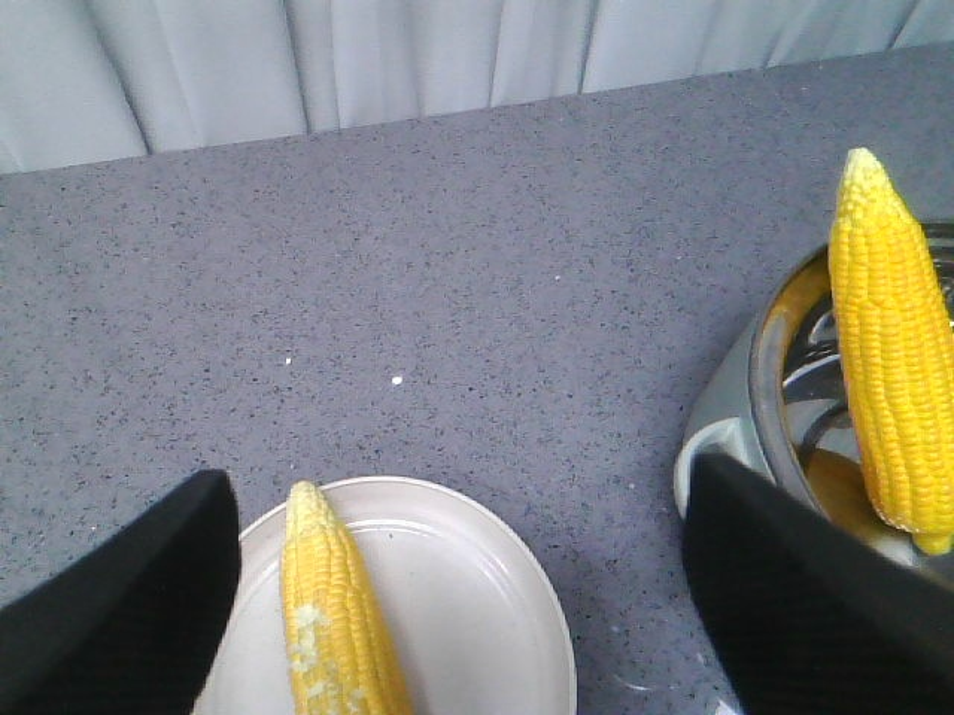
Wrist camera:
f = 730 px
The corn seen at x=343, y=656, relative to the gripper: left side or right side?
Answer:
left
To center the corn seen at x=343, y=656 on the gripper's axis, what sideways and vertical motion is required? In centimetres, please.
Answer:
left by 4.8 cm / down by 18.1 cm
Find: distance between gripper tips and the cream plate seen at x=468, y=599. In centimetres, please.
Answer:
28.1 cm
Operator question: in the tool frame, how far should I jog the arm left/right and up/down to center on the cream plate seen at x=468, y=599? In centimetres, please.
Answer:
right by 0.8 cm / down by 19.8 cm
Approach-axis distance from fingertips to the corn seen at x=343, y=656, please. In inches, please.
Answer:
5.8 in
